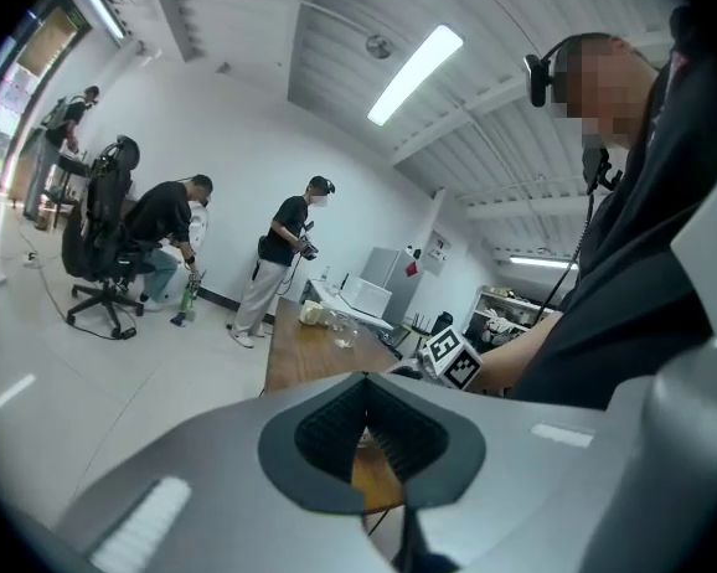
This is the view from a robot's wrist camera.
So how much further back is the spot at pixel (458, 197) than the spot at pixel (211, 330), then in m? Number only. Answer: 1.16
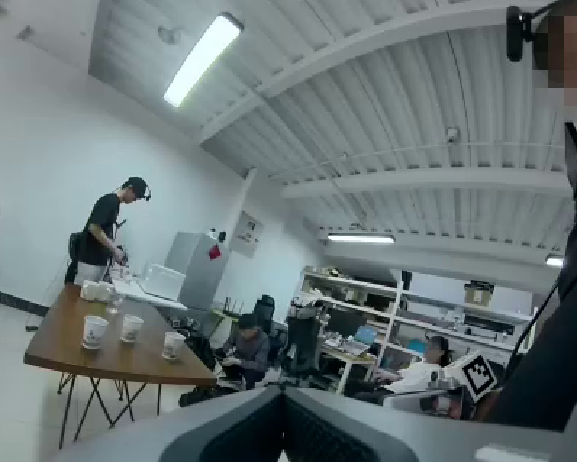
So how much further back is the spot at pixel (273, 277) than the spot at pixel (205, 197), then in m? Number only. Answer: 0.75
